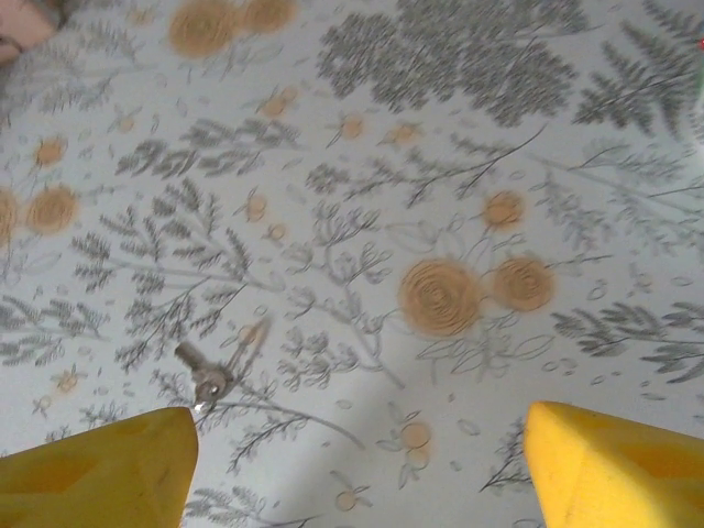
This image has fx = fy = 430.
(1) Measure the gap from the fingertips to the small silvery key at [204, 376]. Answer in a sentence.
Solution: The distance from the fingertips to the small silvery key at [204, 376] is 142 mm.
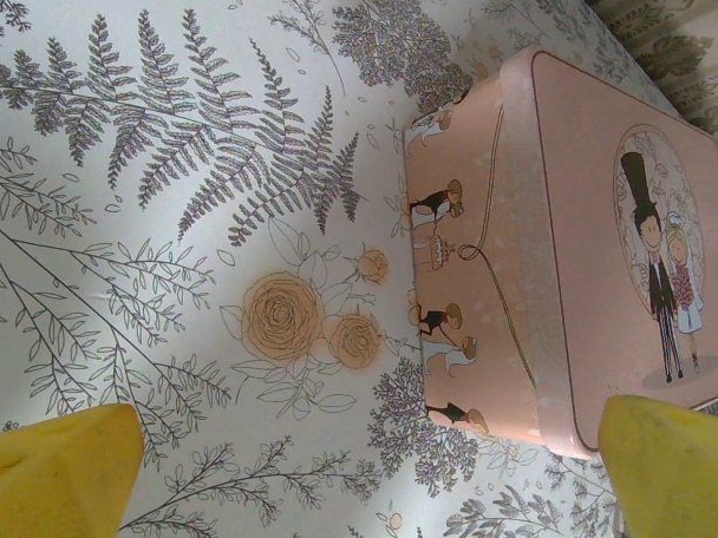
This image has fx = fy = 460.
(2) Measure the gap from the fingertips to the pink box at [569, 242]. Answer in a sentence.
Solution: The distance from the fingertips to the pink box at [569, 242] is 140 mm.
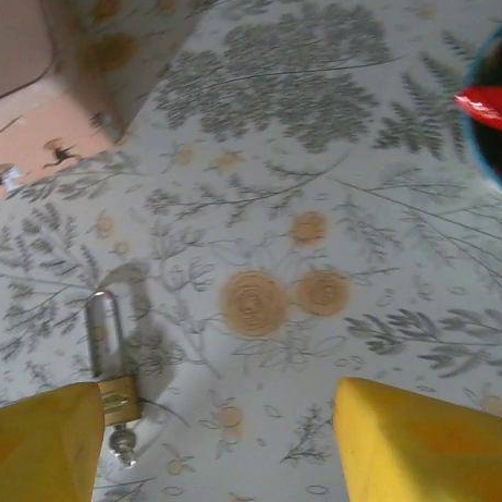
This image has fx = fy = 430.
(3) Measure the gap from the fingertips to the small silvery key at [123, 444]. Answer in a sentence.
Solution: The distance from the fingertips to the small silvery key at [123, 444] is 177 mm.
